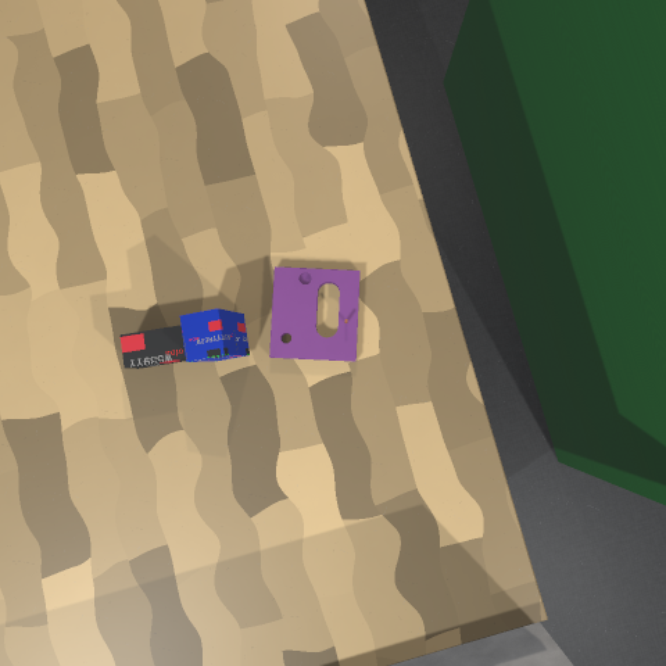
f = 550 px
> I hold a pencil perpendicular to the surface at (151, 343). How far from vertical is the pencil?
0°.
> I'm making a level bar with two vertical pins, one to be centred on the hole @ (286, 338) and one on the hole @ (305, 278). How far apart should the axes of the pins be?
3.2 in.
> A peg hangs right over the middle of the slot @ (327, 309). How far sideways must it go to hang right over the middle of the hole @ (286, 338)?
2.6 in.
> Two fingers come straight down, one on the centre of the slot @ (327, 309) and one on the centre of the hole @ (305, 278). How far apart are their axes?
2.0 in.
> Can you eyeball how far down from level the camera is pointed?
85°.
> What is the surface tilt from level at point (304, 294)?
0°.
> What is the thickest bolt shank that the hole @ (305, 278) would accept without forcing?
0.6 in.
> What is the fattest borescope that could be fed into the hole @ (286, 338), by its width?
0.6 in.
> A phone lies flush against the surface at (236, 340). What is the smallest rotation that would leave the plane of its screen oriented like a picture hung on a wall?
12°.
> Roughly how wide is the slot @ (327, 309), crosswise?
1.1 in.
